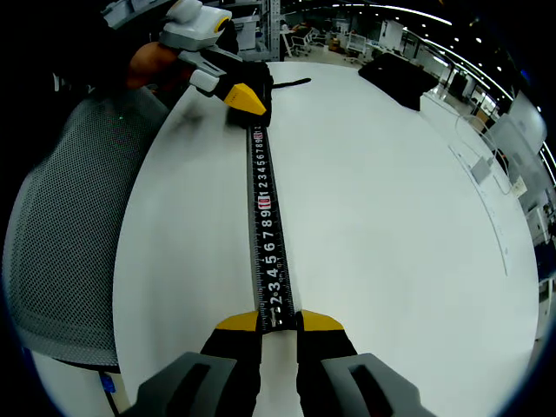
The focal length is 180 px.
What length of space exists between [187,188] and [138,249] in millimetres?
83

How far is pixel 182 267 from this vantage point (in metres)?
0.139

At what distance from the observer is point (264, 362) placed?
106 mm

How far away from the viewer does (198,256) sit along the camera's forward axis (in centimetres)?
14.3

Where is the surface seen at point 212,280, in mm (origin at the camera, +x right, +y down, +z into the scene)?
(-54, 48, 135)

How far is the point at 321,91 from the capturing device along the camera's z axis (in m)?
0.277

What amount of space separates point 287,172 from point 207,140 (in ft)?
0.392

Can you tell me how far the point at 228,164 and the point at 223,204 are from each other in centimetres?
5.2

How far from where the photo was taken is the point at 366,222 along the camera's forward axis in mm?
157

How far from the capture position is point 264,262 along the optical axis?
0.128 meters

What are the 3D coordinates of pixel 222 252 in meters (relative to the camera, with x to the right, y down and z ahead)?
(-0.047, 0.027, 0.145)

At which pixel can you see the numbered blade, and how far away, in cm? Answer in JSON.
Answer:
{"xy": [265, 218], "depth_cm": 15.0}

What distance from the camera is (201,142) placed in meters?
0.209

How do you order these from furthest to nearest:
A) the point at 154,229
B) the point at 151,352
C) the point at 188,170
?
the point at 188,170 > the point at 154,229 > the point at 151,352

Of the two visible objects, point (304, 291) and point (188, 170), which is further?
point (188, 170)

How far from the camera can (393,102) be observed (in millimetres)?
284

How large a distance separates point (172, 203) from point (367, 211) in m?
0.196

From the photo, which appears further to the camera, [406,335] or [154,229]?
[154,229]
